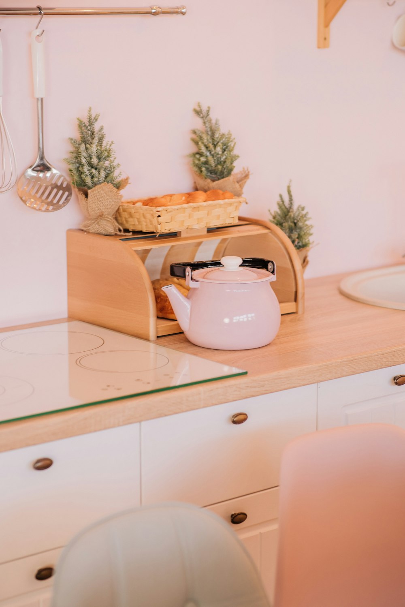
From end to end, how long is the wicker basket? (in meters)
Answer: 0.25 metres.
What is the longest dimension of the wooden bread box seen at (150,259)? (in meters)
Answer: 0.47 metres.
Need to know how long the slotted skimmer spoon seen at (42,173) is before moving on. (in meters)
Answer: 0.37 metres.
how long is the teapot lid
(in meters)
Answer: 0.15 metres.
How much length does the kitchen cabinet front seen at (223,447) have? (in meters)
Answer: 0.33 metres.
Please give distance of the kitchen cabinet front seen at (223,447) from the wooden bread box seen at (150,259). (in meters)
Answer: 0.58 metres.
